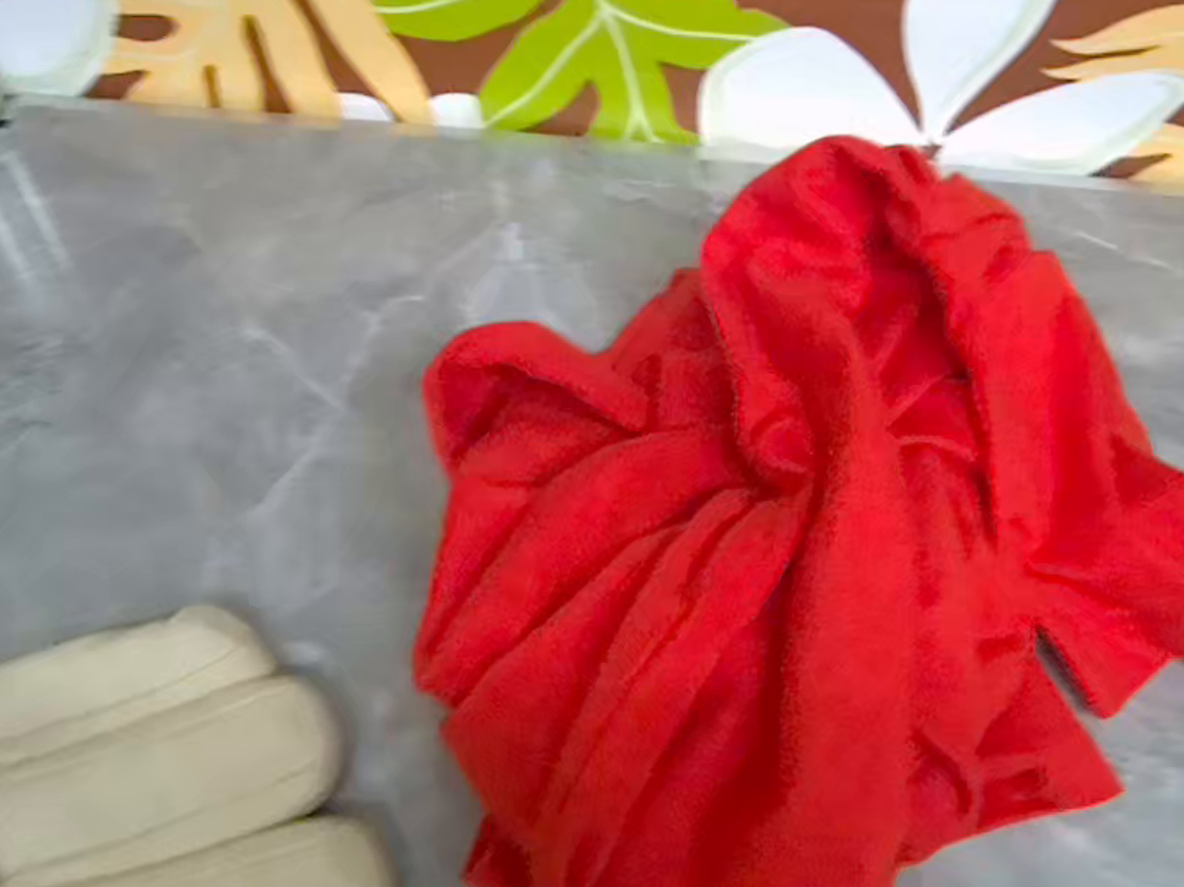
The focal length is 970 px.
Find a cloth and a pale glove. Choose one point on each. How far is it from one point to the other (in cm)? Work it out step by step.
Cloth: pixel (792, 563), depth ≈ 23.8 cm
Pale glove: pixel (116, 744), depth ≈ 24.8 cm
Gap across the image ≈ 17.6 cm
Depth gap = 24.8 - 23.8 = 1.0 cm
Distance = sqrt(gap across the image^2 + depth gap^2) = sqrt(17.6^2 + 1.0^2) = 17.6 cm
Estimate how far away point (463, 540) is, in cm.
26.1
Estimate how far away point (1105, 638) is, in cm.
28.9
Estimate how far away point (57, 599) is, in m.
0.290
